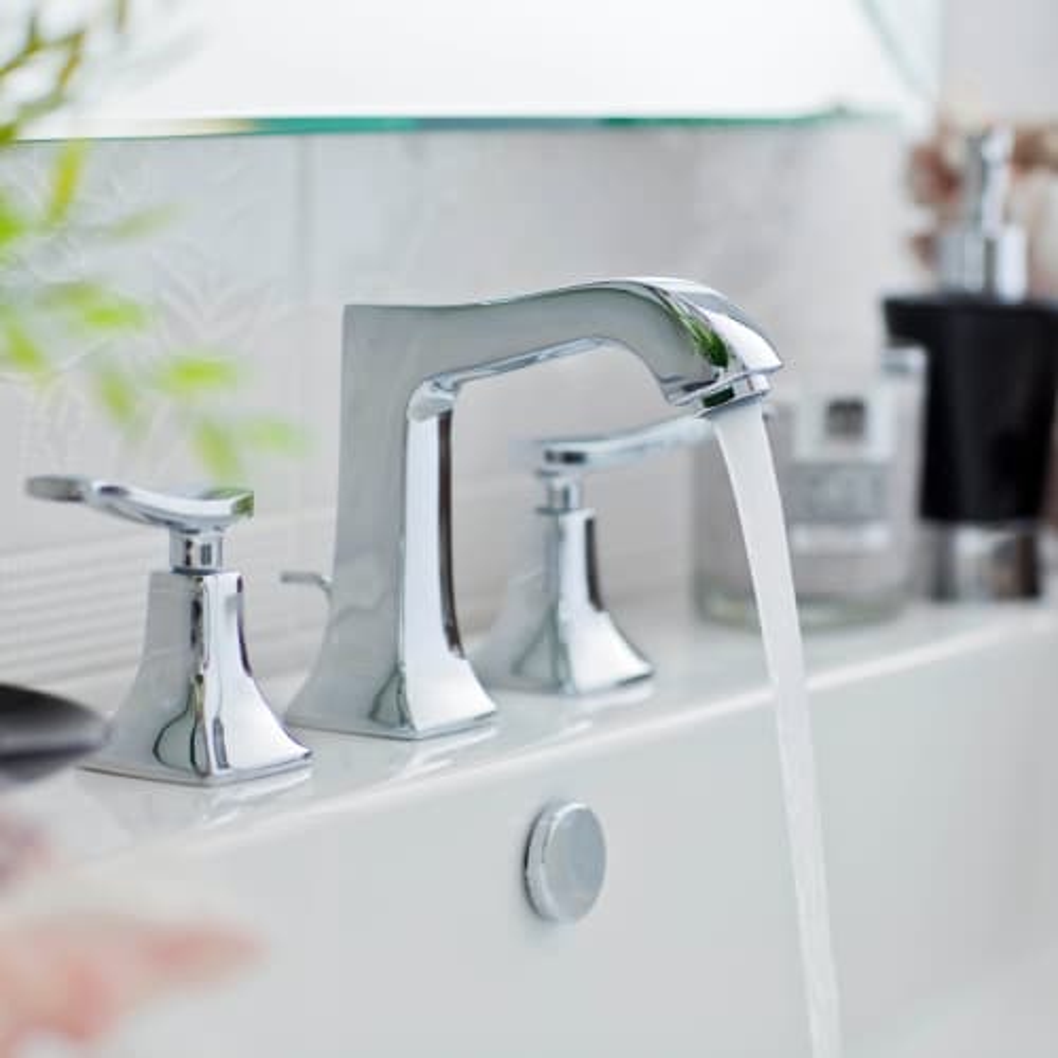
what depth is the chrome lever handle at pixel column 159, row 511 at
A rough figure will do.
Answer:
105 centimetres.
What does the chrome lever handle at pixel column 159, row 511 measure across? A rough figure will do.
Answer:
2 centimetres.
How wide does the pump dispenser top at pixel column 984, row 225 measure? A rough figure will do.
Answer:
3 centimetres.
